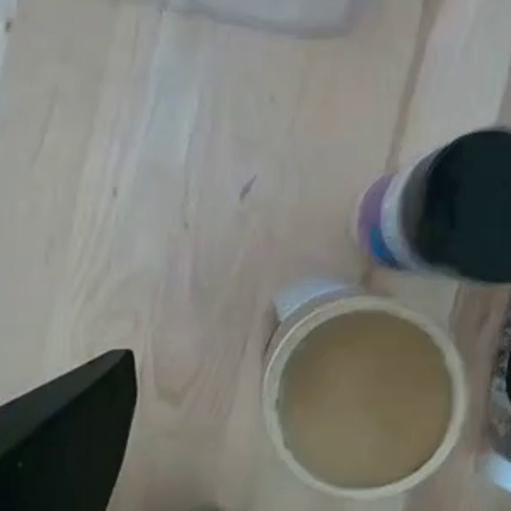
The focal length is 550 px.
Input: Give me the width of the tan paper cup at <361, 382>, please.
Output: 5.6 cm, roughly.
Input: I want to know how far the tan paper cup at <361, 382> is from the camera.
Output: That's 15.2 cm.
